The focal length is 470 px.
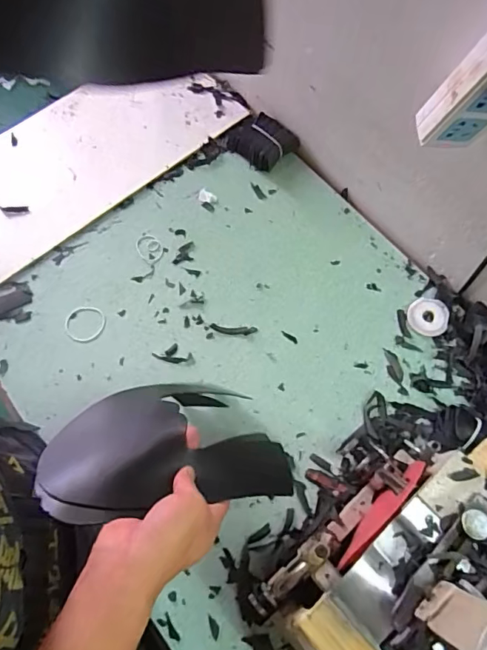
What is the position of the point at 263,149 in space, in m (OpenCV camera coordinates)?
(0.029, -0.257, 0.697)

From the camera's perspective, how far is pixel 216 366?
0.612 metres

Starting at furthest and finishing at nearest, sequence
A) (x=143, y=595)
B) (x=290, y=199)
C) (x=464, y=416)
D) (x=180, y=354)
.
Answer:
(x=290, y=199), (x=180, y=354), (x=464, y=416), (x=143, y=595)

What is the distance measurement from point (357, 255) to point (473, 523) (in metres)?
0.378

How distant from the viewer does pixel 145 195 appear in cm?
70.1

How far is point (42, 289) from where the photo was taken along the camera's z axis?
65.1 centimetres

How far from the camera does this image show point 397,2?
0.500 metres

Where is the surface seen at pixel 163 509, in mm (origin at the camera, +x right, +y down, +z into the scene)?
(-61, 141, 363)

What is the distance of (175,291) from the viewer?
2.133ft

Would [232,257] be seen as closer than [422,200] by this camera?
No

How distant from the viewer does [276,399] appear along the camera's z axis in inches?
23.49

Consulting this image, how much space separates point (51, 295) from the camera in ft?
2.125

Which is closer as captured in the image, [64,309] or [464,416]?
[464,416]

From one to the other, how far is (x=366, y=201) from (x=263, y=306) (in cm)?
21.6

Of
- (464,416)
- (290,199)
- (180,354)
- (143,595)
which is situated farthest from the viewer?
(290,199)

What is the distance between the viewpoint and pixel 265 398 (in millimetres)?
597

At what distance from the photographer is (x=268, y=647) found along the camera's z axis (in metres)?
0.500

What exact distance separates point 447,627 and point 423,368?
33.9 centimetres

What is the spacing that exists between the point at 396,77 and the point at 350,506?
0.494 meters

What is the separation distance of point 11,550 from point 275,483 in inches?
8.96

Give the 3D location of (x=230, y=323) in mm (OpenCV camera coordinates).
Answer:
(-17, -2, 631)

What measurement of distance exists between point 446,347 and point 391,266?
0.435 ft

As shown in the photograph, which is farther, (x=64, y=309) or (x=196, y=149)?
(x=196, y=149)
